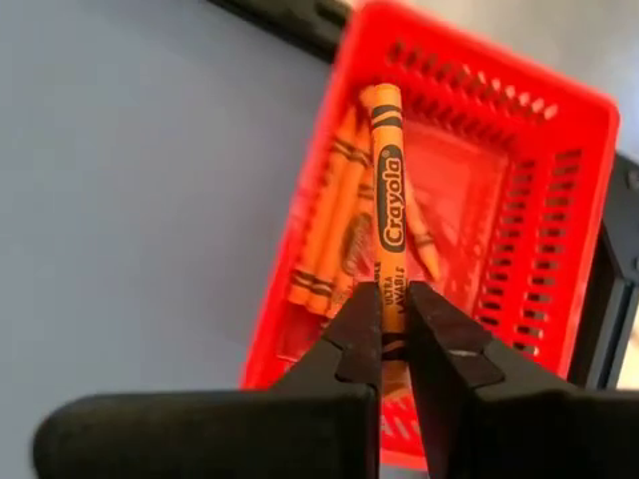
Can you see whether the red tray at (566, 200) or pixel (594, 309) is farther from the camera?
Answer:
pixel (594, 309)
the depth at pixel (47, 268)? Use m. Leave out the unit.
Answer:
0.176
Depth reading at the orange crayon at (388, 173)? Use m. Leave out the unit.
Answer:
0.108
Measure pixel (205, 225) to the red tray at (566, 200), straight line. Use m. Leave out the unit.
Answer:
0.152
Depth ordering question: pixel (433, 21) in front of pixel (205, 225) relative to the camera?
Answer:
Yes
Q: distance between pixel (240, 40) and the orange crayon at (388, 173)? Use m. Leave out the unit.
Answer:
0.124
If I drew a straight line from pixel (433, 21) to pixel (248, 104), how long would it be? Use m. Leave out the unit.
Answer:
0.085
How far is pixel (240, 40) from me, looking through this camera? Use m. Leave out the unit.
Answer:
0.195
